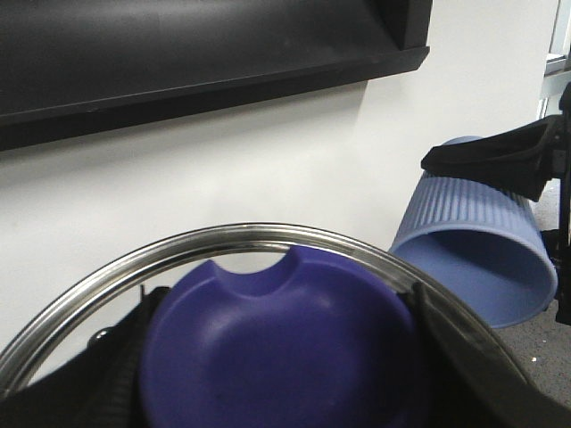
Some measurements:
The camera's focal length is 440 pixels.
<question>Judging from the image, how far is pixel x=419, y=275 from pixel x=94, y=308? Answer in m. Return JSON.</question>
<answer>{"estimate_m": 0.130}</answer>
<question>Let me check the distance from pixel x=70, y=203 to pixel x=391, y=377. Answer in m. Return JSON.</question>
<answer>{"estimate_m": 0.335}</answer>
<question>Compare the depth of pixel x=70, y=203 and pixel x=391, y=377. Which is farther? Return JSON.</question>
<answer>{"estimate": "pixel x=70, y=203"}</answer>
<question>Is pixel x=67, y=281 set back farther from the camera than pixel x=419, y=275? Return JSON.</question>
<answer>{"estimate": true}</answer>
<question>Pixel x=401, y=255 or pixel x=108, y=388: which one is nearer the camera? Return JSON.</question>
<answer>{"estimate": "pixel x=108, y=388"}</answer>
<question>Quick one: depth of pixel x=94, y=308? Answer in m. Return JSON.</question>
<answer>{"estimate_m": 0.161}</answer>
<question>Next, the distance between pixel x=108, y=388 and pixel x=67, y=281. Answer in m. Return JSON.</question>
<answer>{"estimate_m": 0.347}</answer>
